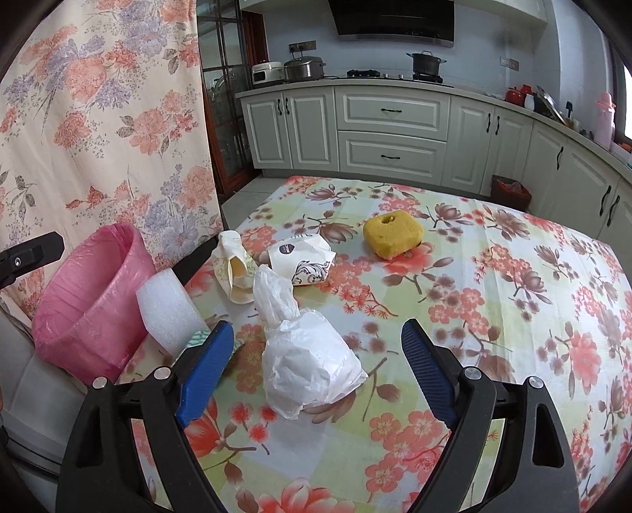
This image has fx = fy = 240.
range offset the white foam block at (x=168, y=310) behind the crumpled white plastic bag at (x=308, y=362): 5 centimeters
range offset the spot at pixel (x=397, y=104) behind the yellow sponge at (x=392, y=234): 95 centimeters
range offset the spot at pixel (x=129, y=246) behind the spot at pixel (x=459, y=283): 6 centimeters
range offset the spot at pixel (x=458, y=244) behind the spot at pixel (x=143, y=367): 9 centimeters
range offset the spot at pixel (x=446, y=90) behind the spot at pixel (x=278, y=351): 88 centimeters
direct distance the white foam block at (x=168, y=310)–the crumpled white plastic bag at (x=308, y=362): 14 centimeters
direct distance the spot at pixel (x=143, y=367)–the yellow sponge at (x=392, y=234): 33 centimeters
